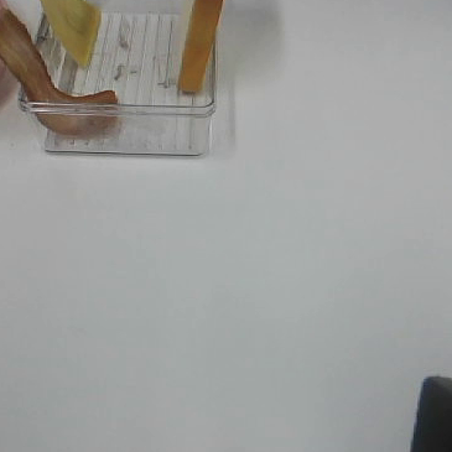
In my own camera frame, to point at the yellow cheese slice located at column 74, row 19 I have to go up.
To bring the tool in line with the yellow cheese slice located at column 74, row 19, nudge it left.
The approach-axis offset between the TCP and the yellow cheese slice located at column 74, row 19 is 43.4 centimetres.
